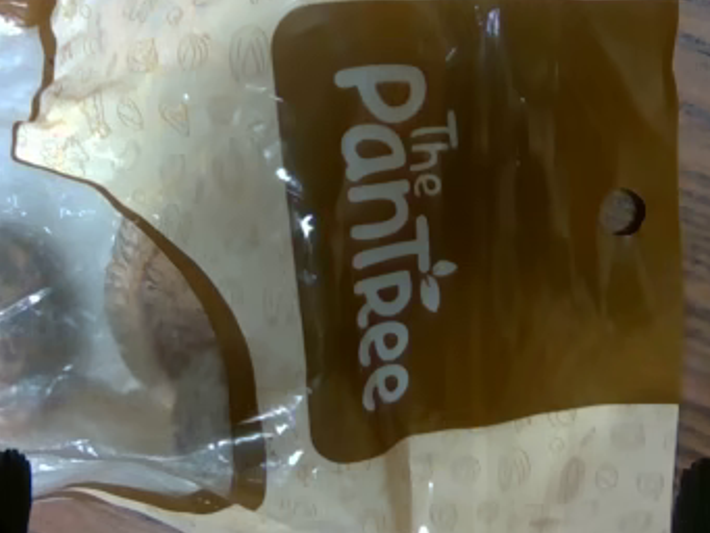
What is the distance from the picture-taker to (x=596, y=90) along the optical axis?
0.105 meters

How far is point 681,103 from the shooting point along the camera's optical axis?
0.110 metres

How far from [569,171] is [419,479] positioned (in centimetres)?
5.6

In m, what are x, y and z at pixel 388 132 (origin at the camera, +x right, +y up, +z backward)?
(0.005, 0.019, -0.096)

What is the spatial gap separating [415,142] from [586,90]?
0.098 ft

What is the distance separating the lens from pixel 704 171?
0.367 feet

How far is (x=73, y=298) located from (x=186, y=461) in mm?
33

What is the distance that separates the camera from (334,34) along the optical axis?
9.3 centimetres

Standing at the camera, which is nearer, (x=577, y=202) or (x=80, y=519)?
(x=577, y=202)

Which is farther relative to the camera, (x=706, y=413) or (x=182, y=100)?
(x=706, y=413)

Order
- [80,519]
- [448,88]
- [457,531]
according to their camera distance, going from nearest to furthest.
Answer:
[448,88]
[457,531]
[80,519]

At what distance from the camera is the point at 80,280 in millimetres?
114

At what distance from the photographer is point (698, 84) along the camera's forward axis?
0.109m

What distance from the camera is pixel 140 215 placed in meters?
0.106

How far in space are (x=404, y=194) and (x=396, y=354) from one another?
0.025 meters

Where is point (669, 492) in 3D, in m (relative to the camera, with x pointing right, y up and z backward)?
(0.058, -0.042, -0.125)

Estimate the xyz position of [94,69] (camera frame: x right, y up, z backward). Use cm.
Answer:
(-4.1, 3.1, -10.5)

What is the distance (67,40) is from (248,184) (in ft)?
0.139

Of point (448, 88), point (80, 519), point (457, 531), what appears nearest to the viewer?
point (448, 88)

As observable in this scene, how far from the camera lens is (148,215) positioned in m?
0.105

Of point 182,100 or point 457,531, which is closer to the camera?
point 182,100

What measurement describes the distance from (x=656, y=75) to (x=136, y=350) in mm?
97

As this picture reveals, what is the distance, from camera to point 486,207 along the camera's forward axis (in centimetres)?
10.3
